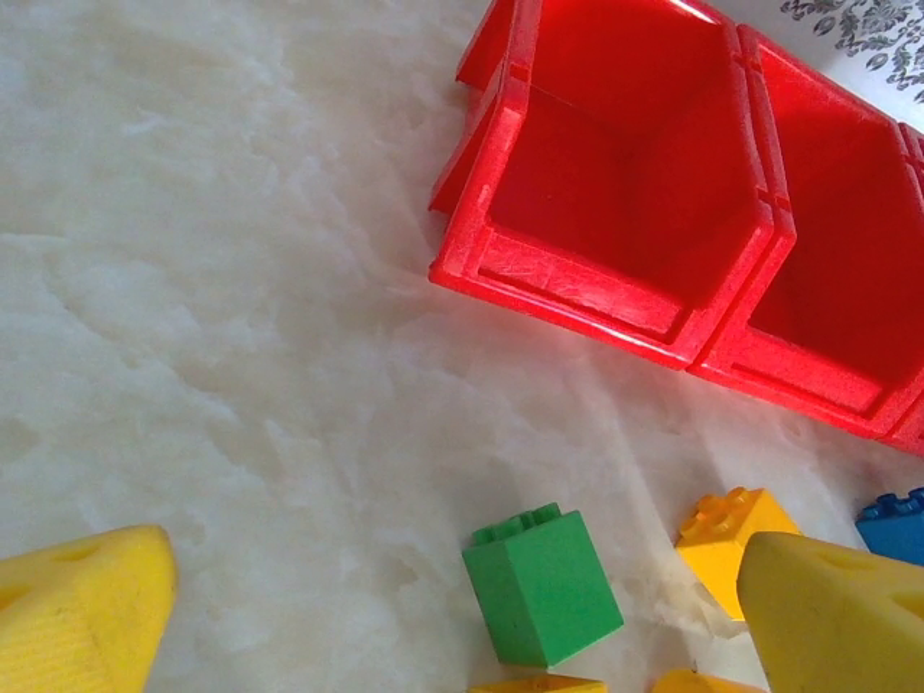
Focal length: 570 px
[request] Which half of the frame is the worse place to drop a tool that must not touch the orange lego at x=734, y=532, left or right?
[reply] right
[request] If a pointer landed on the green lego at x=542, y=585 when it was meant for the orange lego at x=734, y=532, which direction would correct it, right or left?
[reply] right
